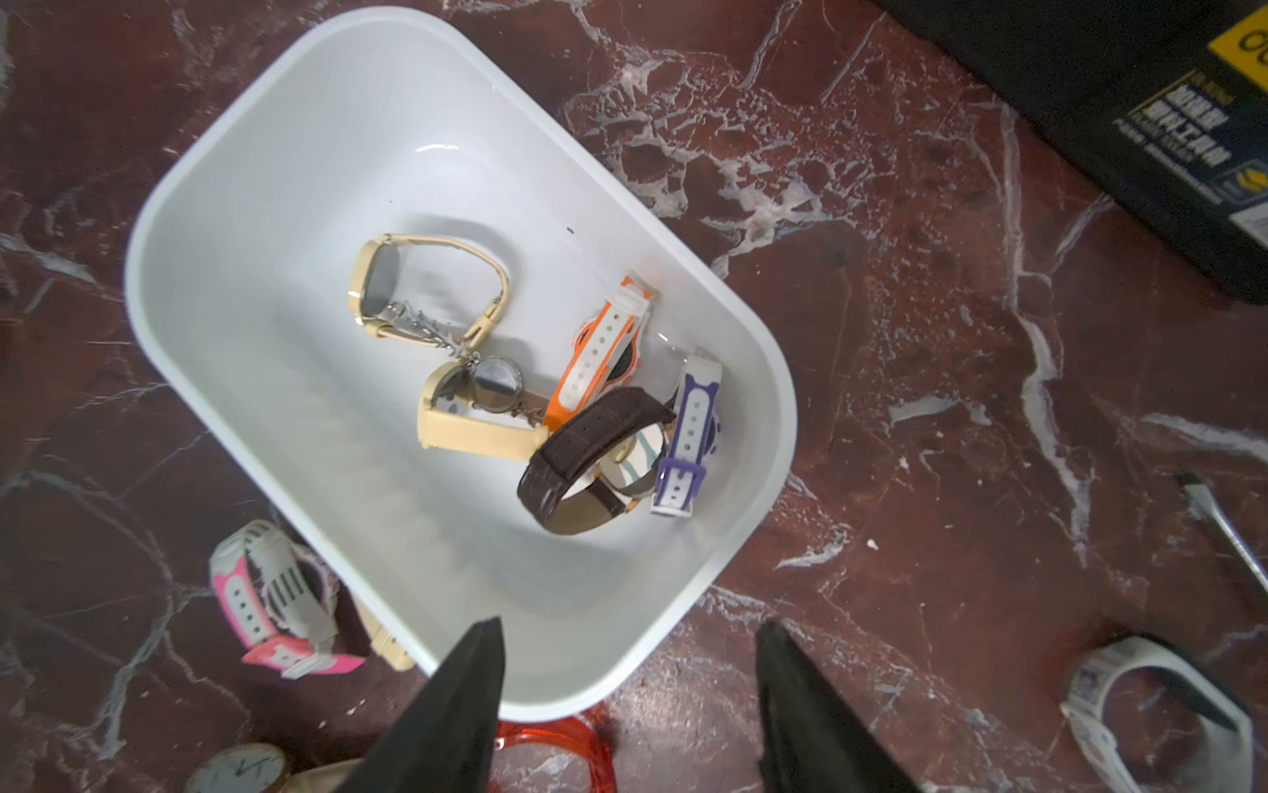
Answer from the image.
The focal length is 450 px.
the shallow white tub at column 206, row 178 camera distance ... 17.8 cm.
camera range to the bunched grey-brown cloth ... Not in this picture.
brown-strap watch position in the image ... column 585, row 461
